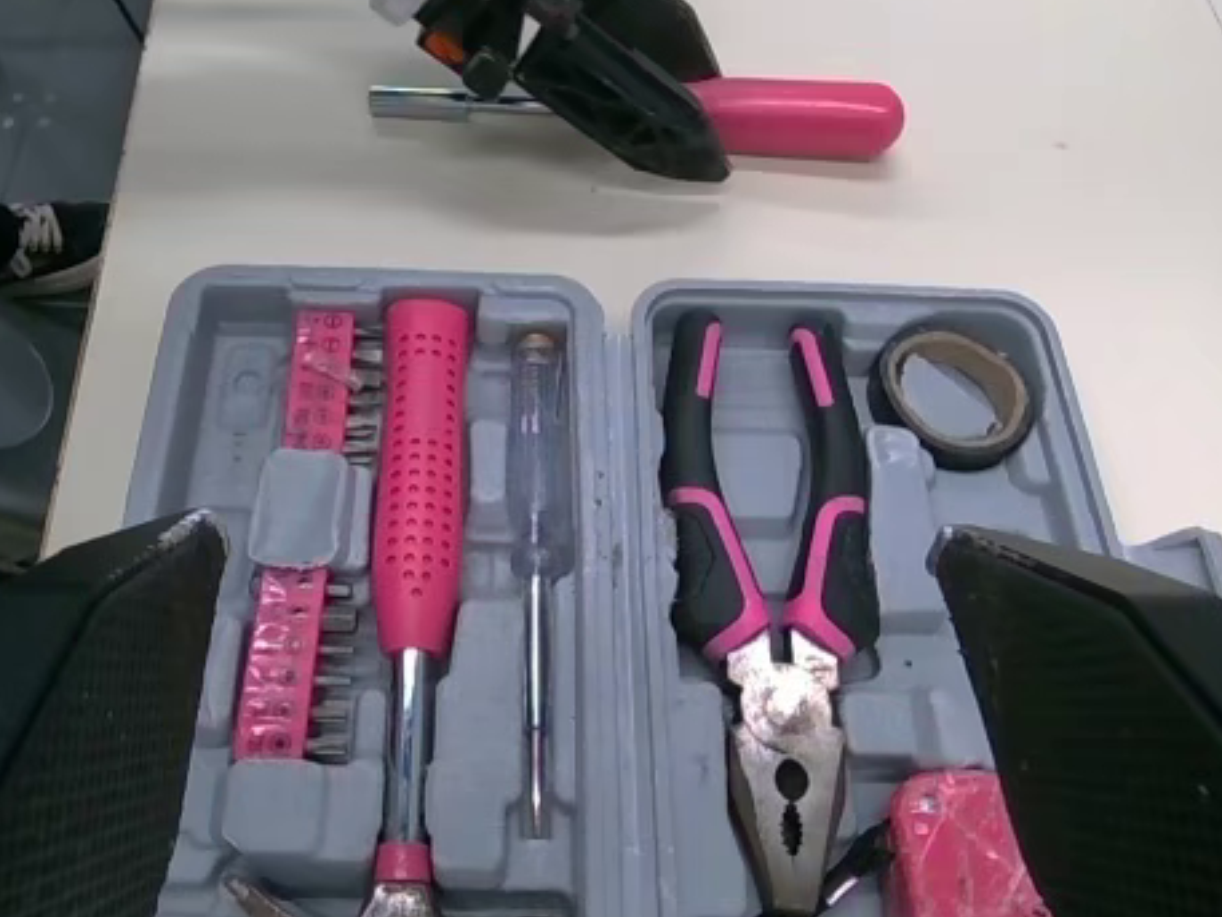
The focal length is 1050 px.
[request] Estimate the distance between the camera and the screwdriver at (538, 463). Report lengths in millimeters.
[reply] The depth is 267 mm.
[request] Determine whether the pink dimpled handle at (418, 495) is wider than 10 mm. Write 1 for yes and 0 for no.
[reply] 1
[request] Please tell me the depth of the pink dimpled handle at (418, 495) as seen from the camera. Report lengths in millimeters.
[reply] It's 256 mm away.
